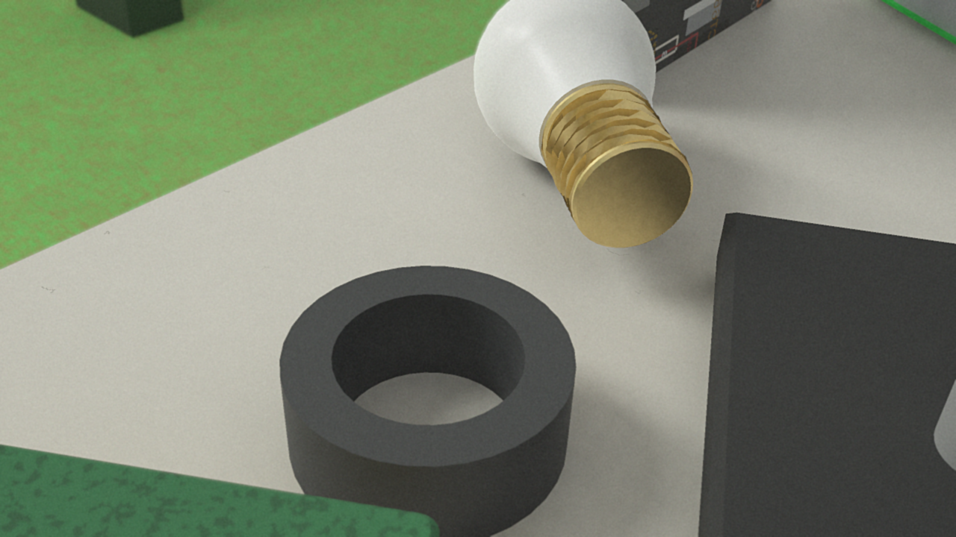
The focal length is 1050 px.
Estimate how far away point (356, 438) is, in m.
0.159
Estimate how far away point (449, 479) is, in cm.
15.7
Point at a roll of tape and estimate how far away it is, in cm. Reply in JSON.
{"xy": [430, 335], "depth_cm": 19.3}
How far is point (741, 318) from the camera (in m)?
0.188
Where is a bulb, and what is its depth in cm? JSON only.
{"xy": [585, 113], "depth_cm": 21.5}
